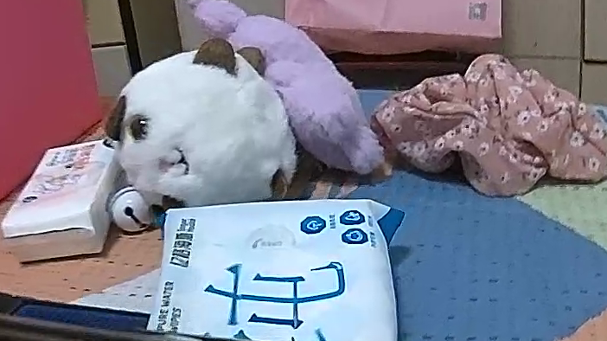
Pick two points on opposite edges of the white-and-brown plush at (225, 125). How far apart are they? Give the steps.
Real size ≈ 6.8 cm
Edge pixels: (123, 170), (281, 101)
Apparent size = √((281 − 123)² + (170 − 101)²) = 172 px
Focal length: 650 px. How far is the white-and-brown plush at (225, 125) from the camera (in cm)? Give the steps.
Distance = focal length × real size / apparent size = 650 × 6.8 / 172 = 25.7 cm
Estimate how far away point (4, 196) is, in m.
0.333
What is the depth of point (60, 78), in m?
0.371
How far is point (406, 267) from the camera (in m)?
0.228
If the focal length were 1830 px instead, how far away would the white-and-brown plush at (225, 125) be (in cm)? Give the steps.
Distance = focal length × real size / apparent size = 1830 × 6.8 / 172 = 72.3 cm
